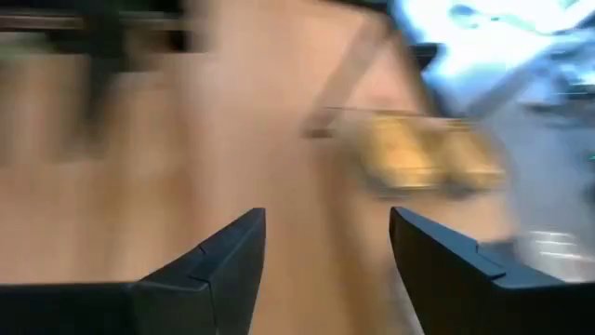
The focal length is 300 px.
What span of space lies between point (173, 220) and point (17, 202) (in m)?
0.106

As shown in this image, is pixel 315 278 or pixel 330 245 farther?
pixel 330 245

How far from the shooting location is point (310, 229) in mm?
293

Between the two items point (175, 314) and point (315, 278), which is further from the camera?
point (315, 278)

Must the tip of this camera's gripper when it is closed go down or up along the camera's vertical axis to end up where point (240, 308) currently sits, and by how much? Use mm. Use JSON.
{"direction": "down", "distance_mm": 17}

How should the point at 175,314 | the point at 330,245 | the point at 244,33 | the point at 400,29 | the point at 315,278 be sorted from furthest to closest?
the point at 400,29 > the point at 244,33 > the point at 330,245 > the point at 315,278 > the point at 175,314

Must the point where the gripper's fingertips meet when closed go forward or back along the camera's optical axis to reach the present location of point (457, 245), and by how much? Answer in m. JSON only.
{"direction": "back", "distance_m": 0.033}

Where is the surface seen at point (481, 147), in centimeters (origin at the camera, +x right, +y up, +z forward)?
(19.0, 2.2, 32.3)

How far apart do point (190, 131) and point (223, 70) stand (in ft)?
0.304

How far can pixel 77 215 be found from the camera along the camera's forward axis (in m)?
0.227

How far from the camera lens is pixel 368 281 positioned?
9.55 inches

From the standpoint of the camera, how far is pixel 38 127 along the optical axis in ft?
0.802

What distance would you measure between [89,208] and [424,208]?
291 millimetres

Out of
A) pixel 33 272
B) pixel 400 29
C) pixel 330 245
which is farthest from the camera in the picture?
pixel 400 29

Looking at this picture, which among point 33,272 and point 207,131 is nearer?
point 33,272

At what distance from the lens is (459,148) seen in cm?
30.7

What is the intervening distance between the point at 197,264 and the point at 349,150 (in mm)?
240

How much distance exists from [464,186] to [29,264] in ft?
1.180

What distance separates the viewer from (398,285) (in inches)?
9.05

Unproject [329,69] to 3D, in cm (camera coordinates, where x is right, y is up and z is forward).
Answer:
(3.5, 13.4, 41.1)

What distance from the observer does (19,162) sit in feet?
0.751

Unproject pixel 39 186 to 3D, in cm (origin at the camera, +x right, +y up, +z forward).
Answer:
(-19.9, -1.4, 22.6)

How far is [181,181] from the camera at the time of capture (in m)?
0.268

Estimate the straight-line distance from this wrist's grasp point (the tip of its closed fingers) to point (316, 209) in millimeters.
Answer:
197

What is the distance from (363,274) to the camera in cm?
24.7

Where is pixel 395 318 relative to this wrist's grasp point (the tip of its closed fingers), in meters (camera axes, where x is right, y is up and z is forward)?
(0.058, -0.094, 0.117)

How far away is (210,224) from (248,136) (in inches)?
3.98
